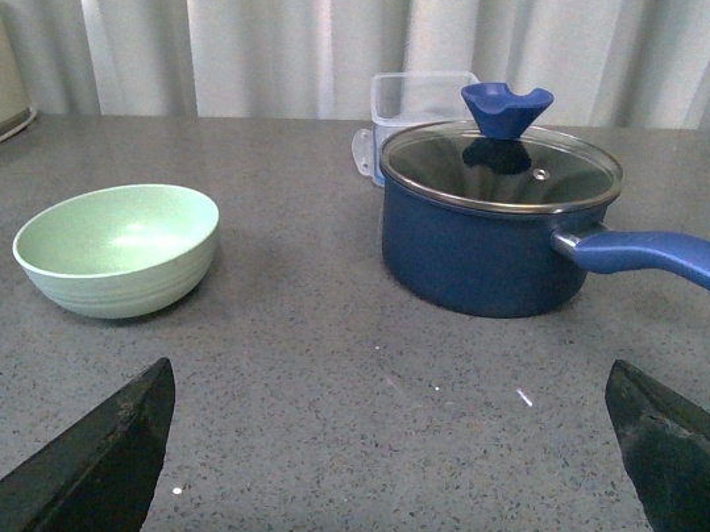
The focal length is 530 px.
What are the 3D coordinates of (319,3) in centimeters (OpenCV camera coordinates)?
(-4.8, -35.5, 69.7)

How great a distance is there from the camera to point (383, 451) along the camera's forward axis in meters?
0.27

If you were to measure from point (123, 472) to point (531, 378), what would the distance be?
283 mm

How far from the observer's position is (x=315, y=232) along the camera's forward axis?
476 mm

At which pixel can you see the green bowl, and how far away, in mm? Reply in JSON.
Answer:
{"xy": [117, 250], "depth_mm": 414}

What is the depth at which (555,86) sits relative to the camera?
738 millimetres

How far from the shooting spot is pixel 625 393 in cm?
9.7

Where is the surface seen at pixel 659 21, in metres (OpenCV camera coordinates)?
(0.419, -0.337, 0.722)

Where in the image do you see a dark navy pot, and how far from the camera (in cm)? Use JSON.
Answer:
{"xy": [502, 229], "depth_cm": 32.7}

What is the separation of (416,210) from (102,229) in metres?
0.25

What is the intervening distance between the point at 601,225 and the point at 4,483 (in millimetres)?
348

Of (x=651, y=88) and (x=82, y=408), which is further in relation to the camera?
(x=651, y=88)

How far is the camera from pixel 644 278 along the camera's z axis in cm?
41.7

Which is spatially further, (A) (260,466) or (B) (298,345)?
(B) (298,345)

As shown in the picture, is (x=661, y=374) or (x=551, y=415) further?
(x=661, y=374)

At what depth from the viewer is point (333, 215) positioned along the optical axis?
50.6 centimetres

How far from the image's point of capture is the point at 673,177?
0.60m

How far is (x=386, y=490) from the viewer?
0.25 meters

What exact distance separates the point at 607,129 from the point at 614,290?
430mm
